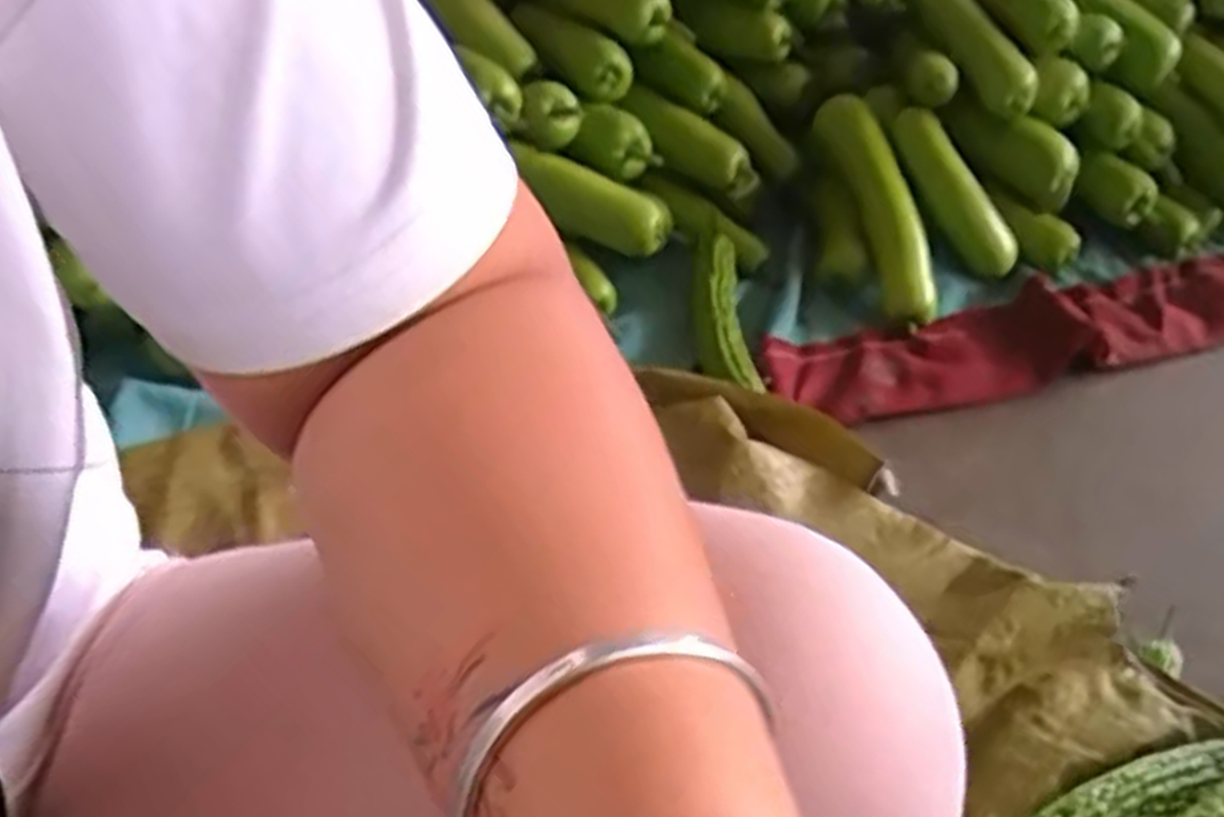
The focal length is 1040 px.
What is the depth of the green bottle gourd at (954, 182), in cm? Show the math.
Opposite edges: (897, 112), (1005, 276)
True size ≈ 21.6 cm
Size in the image = sqrt((1005 - 897)^2 + (276 - 112)^2) = 196 px
Distance from the camera = focal length * true size / size in the image = 1040 * 21.6 / 196 = 114.6 cm
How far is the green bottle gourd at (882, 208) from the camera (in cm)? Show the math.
Opposite edges: (834, 96), (926, 321)
True size ≈ 26.1 cm
Size in the image = sqrt((926 - 834)^2 + (321 - 96)^2) = 243 px
Distance from the camera = focal length * true size / size in the image = 1040 * 26.1 / 243 = 111.7 cm
